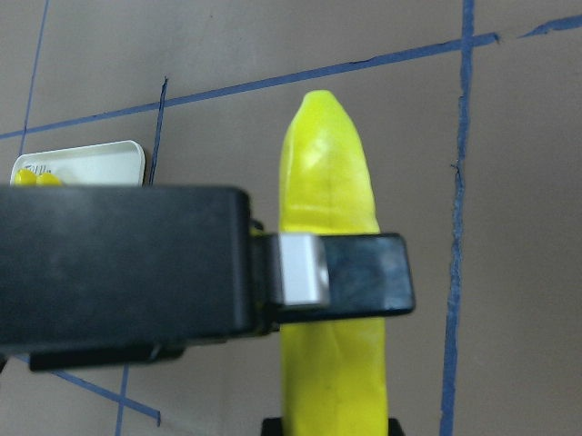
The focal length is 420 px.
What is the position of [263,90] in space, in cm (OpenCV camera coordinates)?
(-3.3, -14.6, 48.5)

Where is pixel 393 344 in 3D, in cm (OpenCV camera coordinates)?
(8.7, 11.0, 36.1)

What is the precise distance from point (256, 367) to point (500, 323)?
0.781 ft

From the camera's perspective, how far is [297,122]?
144mm

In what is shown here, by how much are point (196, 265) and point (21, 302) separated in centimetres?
2.9

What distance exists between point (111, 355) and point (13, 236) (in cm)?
3.8

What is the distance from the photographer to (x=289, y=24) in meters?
0.48

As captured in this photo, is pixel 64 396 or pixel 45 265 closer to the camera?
pixel 45 265

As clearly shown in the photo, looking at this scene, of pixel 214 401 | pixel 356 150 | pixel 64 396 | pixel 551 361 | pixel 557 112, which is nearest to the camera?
pixel 356 150

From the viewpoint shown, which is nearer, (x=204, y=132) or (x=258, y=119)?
(x=258, y=119)

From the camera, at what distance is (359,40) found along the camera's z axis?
42.4 cm

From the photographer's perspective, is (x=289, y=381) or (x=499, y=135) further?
(x=499, y=135)

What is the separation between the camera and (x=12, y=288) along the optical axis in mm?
70

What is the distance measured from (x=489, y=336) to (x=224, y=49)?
1.441ft

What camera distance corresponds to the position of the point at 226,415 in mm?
446

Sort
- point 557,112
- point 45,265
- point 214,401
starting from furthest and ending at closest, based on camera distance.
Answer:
point 214,401 > point 557,112 > point 45,265

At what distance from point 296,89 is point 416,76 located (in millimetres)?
133

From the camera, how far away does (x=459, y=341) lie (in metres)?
0.33

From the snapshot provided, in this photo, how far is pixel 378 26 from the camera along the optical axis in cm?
41.4

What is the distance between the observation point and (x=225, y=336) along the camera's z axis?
0.258 ft

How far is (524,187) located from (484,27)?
144 mm

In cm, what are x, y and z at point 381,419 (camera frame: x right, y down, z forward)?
(2.5, 5.6, 11.5)

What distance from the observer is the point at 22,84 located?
0.84m
